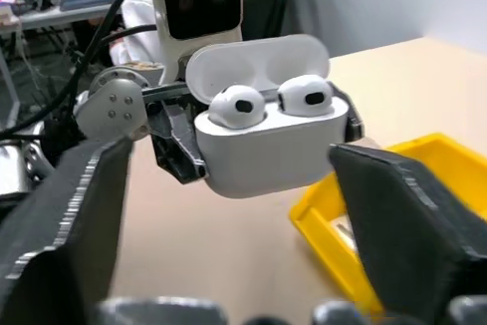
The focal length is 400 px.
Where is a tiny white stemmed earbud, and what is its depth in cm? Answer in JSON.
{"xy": [236, 108], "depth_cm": 12.3}
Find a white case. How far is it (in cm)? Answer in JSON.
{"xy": [278, 155], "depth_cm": 12.8}
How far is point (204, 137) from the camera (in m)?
0.126
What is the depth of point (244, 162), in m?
0.127
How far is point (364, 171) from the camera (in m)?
0.090
